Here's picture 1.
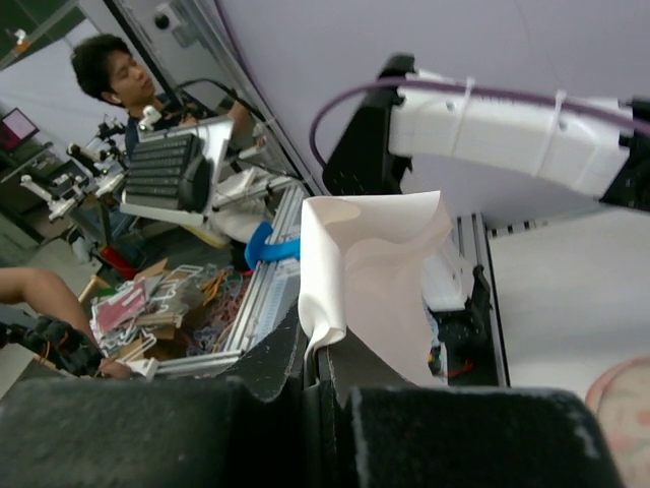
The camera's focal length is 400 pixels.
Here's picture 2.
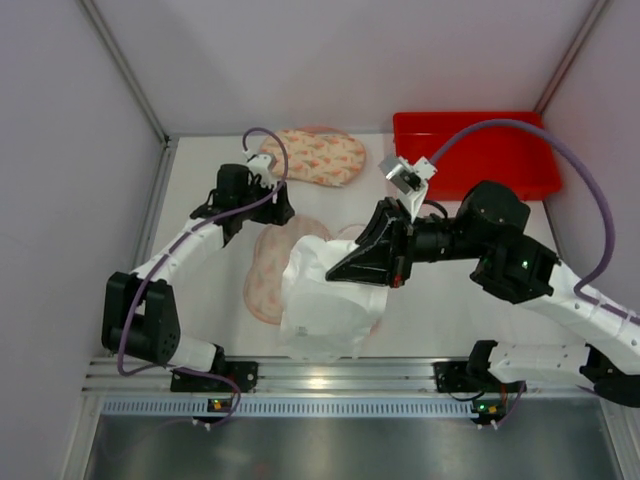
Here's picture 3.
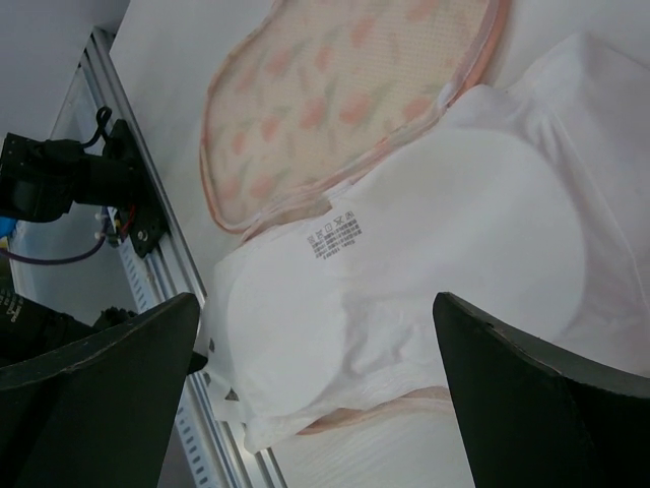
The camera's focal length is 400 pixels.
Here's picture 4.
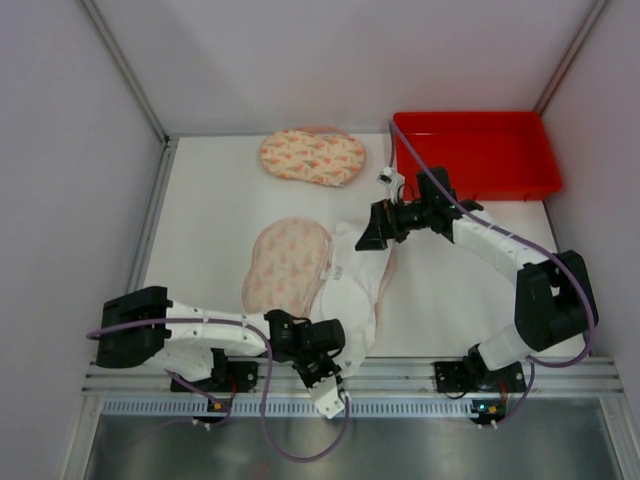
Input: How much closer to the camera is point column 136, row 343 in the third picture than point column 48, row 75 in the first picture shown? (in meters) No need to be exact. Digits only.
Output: 2.7
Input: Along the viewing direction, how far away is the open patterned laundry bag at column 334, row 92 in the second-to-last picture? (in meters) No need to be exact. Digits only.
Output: 0.3
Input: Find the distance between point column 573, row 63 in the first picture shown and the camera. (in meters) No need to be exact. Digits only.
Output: 0.6
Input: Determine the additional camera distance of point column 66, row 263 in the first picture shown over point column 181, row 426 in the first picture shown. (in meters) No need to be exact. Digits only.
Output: 3.5
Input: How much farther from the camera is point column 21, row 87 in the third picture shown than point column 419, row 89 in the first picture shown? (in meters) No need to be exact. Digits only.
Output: 0.3
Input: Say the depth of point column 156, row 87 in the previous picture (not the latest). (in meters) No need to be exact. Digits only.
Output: 0.5
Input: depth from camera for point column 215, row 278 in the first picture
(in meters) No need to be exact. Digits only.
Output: 2.4
